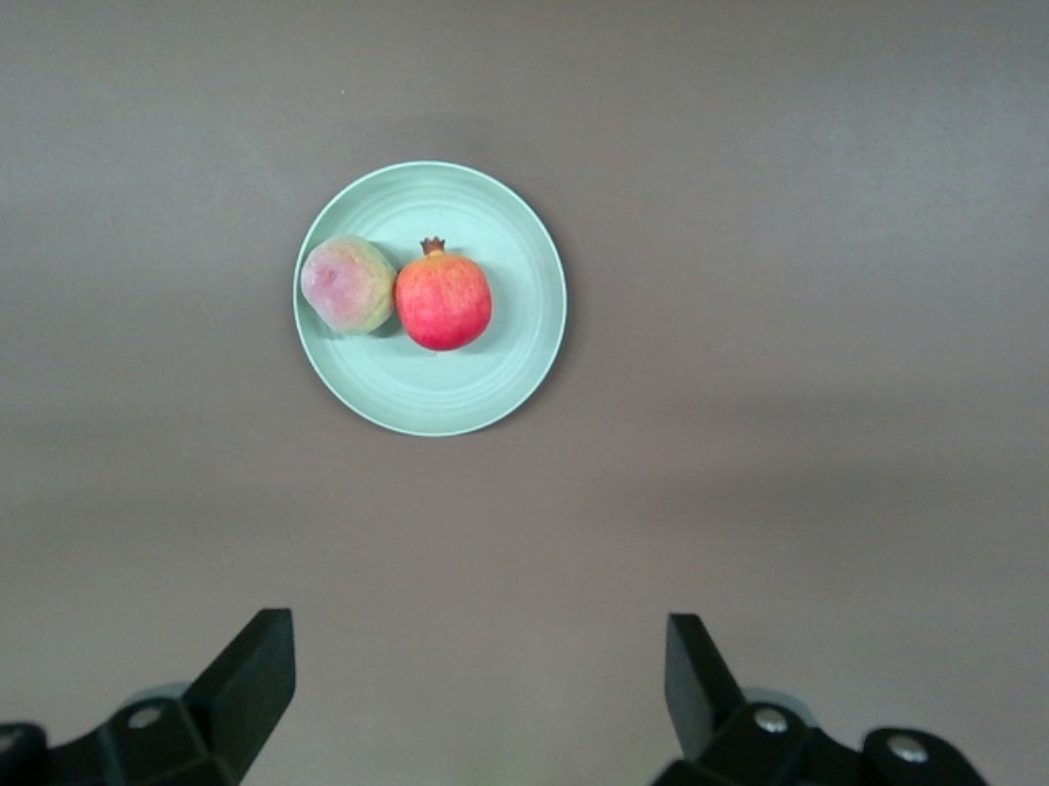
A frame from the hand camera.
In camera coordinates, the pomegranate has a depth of 0.48 m.
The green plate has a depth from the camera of 0.55 m.
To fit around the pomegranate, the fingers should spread 0.08 m.
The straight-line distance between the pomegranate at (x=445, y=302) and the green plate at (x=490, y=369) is 0.09 m.
